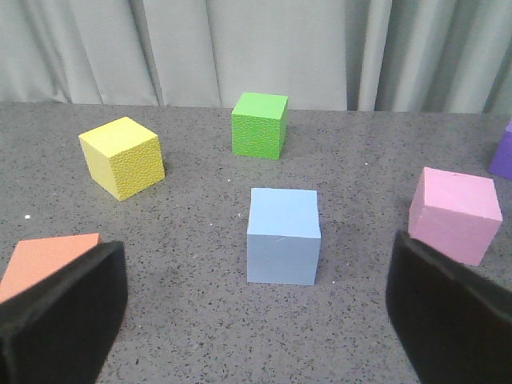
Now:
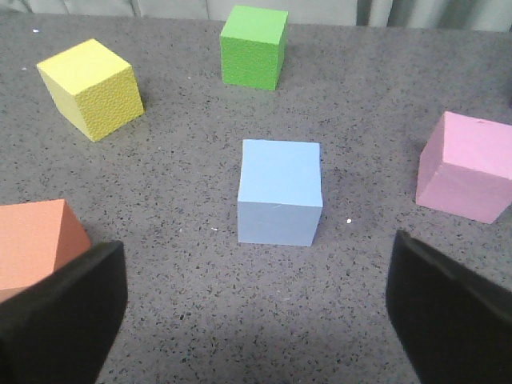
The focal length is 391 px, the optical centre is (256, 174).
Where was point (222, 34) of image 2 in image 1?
[233, 113]
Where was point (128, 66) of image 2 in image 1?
[155, 135]
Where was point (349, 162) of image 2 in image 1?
[345, 215]
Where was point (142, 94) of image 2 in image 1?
[164, 162]
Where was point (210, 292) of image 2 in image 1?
[221, 324]
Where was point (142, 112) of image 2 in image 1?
[163, 177]
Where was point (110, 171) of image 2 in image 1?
[134, 224]
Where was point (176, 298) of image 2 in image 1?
[190, 330]
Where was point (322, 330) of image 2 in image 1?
[327, 358]
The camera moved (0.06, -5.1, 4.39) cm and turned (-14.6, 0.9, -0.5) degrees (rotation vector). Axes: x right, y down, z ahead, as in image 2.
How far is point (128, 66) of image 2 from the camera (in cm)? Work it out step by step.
Same point in image 1: (155, 135)
Lens distortion: small
Without the rotation = (155, 135) rotated by (14.6, -0.9, 0.5) degrees = (143, 28)
Disparity in y = 28 - 66 = -38 px
Pixels from centre = 28 - 174 = -146 px
Depth = (focal length · move down - pixels from centre · move ahead) / disparity = (391 · (-5.1) - (-146) · 4.39) / (-38) = (-1994.1 - (-640.94)) / (-38) = -1353.16 / (-38) = 35.6 cm
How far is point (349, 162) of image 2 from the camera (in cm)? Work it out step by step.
Same point in image 1: (345, 215)
Lens distortion: small
Without the rotation = (345, 215) rotated by (14.6, -0.9, 0.5) degrees = (339, 116)
Disparity in y = 116 - 162 = -46 px
Pixels from centre = 116 - 174 = -58 px
Depth = (focal length · move down - pixels from centre · move ahead) / disparity = (391 · (-5.1) - (-58) · 4.39) / (-46) = (-1994.1 - (-254.62)) / (-46) = -1739.48 / (-46) = 37.8 cm
